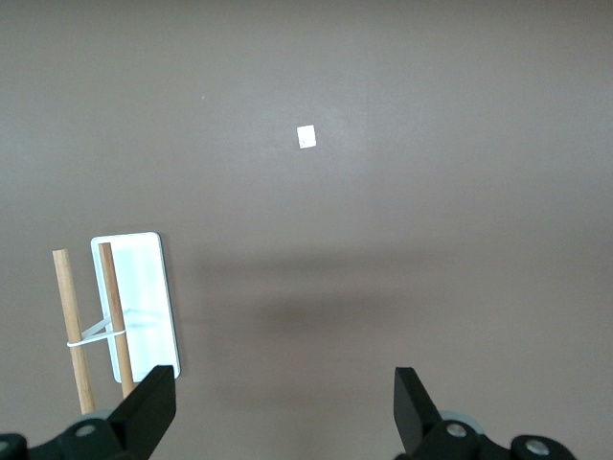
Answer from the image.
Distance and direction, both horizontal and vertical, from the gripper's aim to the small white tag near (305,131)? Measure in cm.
For the TCP to aim directly at the small white tag near (305,131), the required in-plane correction is 0 centimetres right and 18 centimetres up.
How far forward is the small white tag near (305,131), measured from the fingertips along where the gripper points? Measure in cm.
In the pointing direction, the distance still to close between the jaws and the small white tag near (305,131) is 39 centimetres.
